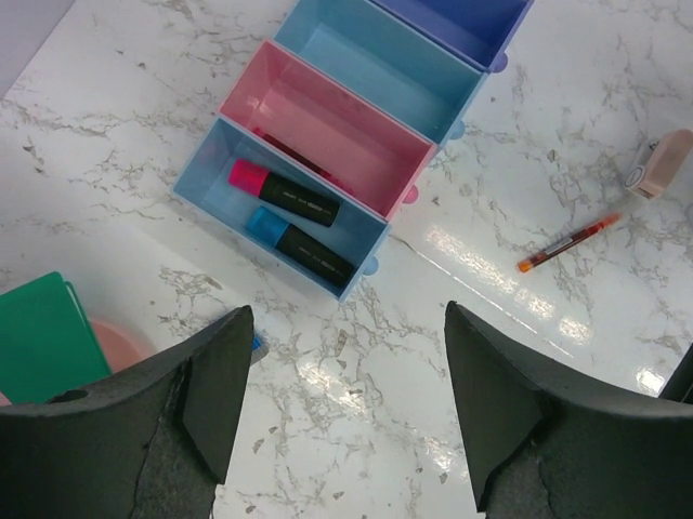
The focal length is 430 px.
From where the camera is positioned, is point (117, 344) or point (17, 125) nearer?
point (117, 344)

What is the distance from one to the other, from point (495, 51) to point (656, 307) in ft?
0.993

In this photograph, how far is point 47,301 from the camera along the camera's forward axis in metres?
0.369

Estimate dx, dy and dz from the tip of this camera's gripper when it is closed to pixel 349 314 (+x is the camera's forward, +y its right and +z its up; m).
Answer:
(0.266, -0.002, -0.033)

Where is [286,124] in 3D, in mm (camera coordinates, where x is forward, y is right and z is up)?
(412, -65, 132)

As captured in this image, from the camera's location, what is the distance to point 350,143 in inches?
16.30

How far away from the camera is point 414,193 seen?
0.383 m

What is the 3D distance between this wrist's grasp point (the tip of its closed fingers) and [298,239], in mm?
253

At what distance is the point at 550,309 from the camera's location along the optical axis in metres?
0.424

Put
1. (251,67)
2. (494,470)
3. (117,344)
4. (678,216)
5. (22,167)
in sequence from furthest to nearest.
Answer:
(678,216) → (22,167) → (117,344) → (251,67) → (494,470)

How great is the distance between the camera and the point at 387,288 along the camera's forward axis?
41.7 cm

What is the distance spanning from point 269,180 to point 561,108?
30.3 centimetres

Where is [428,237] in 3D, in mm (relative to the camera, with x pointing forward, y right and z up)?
(420, 74, 23)

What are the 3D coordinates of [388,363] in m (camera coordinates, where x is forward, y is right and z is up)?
(0.416, 0.035, -0.101)

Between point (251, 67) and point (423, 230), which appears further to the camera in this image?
point (423, 230)

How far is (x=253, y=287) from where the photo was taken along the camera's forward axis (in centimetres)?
41.2

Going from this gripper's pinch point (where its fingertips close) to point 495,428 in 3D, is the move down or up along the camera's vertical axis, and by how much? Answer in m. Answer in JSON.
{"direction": "down", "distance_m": 0.020}

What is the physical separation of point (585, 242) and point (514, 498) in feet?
1.319

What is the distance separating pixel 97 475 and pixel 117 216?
0.403 meters

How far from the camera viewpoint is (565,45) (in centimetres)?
43.0

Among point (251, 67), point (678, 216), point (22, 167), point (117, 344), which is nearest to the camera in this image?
point (251, 67)

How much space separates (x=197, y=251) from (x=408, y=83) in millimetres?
264

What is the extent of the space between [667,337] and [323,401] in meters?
0.355

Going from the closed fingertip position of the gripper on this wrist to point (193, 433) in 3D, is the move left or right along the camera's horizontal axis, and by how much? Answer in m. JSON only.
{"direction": "left", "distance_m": 0.033}

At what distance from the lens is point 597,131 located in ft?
1.410

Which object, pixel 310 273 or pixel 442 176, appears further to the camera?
pixel 442 176

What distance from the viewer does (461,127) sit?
39.7 cm
